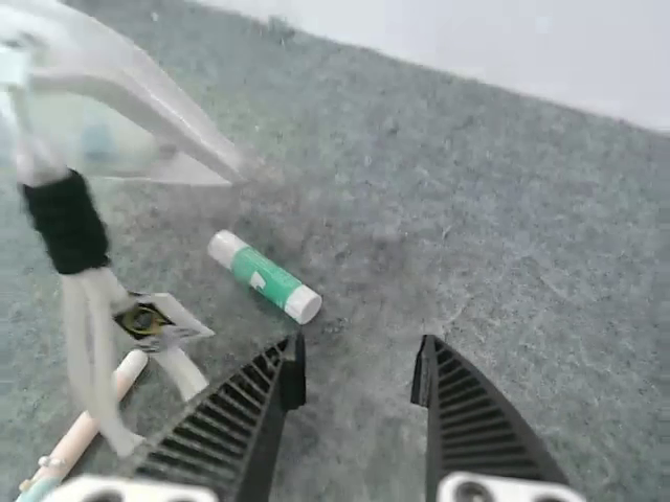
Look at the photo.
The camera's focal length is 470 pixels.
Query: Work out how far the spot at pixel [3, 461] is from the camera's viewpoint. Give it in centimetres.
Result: 25.6 centimetres
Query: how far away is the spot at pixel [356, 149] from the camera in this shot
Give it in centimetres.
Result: 37.2 centimetres
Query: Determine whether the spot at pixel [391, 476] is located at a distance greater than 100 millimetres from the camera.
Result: Yes
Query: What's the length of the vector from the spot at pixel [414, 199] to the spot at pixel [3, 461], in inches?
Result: 11.6 inches
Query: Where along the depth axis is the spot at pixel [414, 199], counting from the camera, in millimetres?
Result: 339 millimetres
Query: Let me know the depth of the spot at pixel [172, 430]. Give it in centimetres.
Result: 9.0 centimetres
